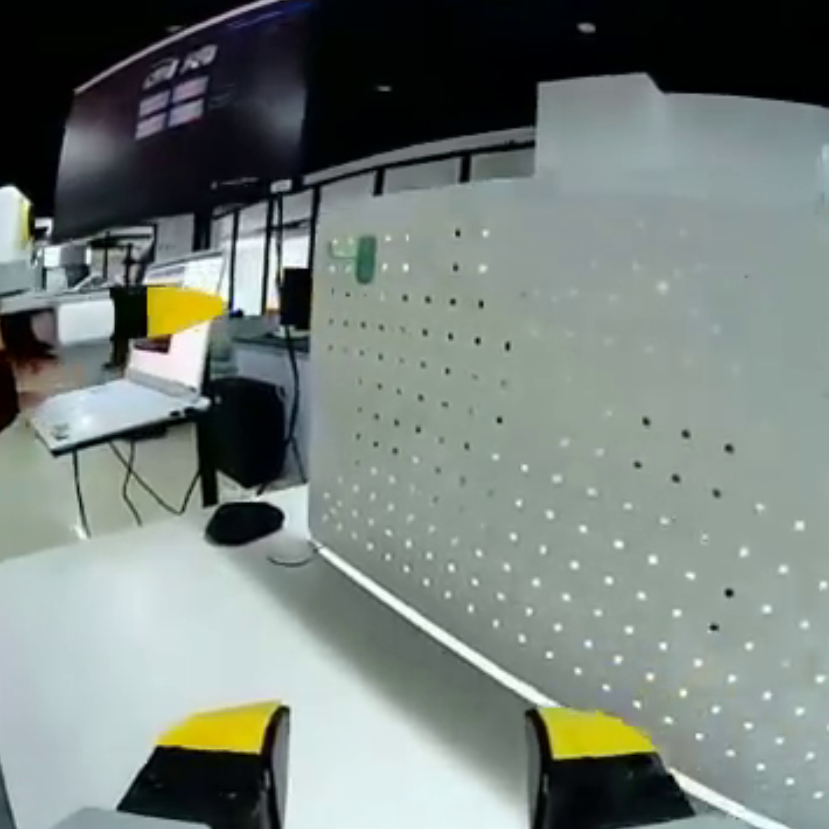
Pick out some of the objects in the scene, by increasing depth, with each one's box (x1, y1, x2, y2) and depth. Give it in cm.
- black computer mouse: [205, 502, 285, 546], 57.1 cm
- silver laptop: [28, 257, 217, 455], 77.7 cm

